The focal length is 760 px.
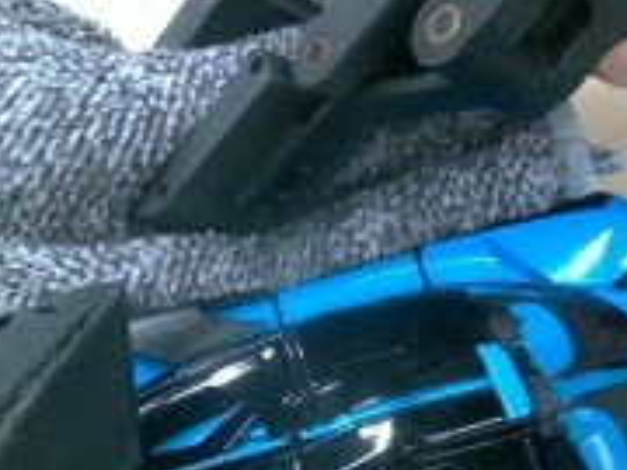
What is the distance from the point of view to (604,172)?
6.13 inches

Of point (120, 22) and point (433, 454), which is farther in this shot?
point (120, 22)

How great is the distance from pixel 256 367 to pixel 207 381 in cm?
1.0

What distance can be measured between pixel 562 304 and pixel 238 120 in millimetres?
59

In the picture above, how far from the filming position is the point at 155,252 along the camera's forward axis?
12.6 cm

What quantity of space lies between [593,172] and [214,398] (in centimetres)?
9.3

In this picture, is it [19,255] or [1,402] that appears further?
[19,255]

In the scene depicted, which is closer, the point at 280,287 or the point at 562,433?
the point at 562,433

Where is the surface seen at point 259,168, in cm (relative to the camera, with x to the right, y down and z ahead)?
(-0.8, -1.0, 12.0)

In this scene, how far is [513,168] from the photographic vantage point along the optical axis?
132 millimetres

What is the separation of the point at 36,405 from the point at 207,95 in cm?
6.7

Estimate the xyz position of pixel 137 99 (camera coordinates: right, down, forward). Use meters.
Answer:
(-0.028, -0.021, 0.122)

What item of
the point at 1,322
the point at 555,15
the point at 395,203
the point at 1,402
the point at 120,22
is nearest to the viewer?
the point at 1,402

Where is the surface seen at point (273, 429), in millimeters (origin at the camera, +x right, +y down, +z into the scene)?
(-5, 27, 103)

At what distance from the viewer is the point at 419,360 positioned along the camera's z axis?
11.1cm

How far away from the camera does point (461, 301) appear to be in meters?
0.12

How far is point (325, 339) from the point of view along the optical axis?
0.11 metres

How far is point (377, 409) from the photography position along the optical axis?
0.10 metres

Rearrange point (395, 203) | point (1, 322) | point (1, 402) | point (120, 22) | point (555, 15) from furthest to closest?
point (120, 22), point (395, 203), point (1, 322), point (555, 15), point (1, 402)

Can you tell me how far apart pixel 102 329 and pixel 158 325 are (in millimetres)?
27

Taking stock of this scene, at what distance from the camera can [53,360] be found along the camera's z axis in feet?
0.24

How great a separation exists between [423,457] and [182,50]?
0.07m

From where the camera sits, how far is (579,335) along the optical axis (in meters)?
0.12
